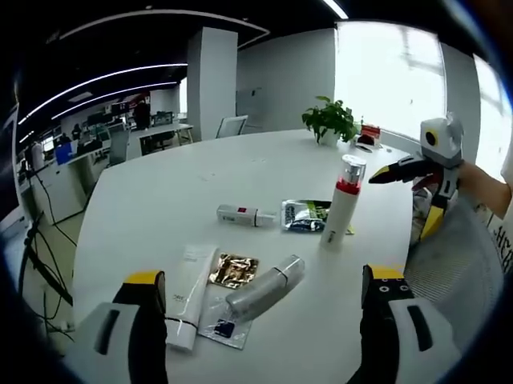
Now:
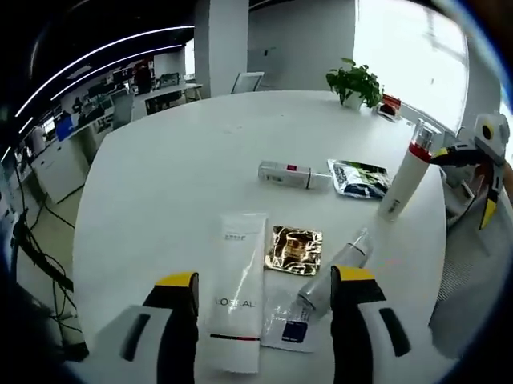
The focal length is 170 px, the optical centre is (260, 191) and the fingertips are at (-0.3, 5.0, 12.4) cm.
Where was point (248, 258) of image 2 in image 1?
[197, 274]
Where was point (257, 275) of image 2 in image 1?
[201, 286]
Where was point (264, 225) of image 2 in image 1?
[213, 252]
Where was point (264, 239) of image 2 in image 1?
[211, 262]
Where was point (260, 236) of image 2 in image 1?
[208, 259]
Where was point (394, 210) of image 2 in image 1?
[333, 240]
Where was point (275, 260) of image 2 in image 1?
[218, 277]
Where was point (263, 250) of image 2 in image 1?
[209, 269]
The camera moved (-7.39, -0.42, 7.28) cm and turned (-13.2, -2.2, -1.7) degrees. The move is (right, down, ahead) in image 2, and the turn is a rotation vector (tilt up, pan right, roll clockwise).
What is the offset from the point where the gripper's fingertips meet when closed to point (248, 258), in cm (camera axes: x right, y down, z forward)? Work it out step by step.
In image 1: (197, 274)
Lens distortion: too large to triangulate
Depth ≈ 16.1 cm
Right of the camera ≈ -1.2 cm
Down from the camera ≈ 6.8 cm
From the fingertips = (right, down, depth) − fingertips = (-1.2, 6.8, 16.1) − (-0.3, 5.0, 12.4) = (-0.9, 1.8, 3.7) cm
Is that point where the fingertips would close? no
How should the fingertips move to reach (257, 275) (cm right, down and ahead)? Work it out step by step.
In image 1: (201, 286)
Lens distortion: too large to triangulate
Depth ≈ 14.9 cm
Right of the camera ≈ -0.3 cm
Down from the camera ≈ 8.1 cm
From the fingertips = (right, down, depth) − fingertips = (-0.3, 8.1, 14.9) − (-0.3, 5.0, 12.4) = (0.0, 3.1, 2.5) cm
Is that point where the fingertips would close? no
